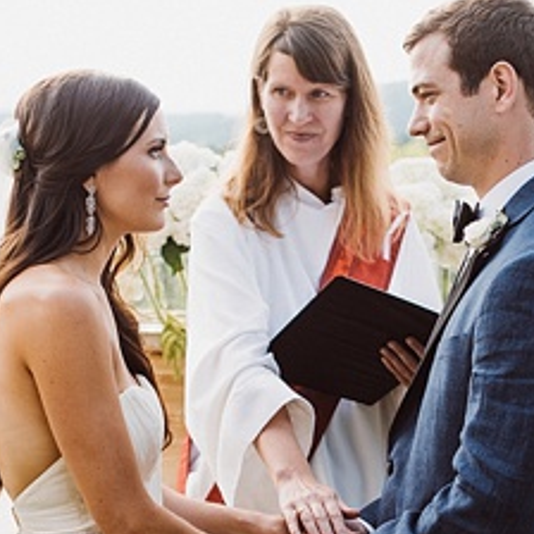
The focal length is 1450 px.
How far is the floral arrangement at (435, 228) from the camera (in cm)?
383.6
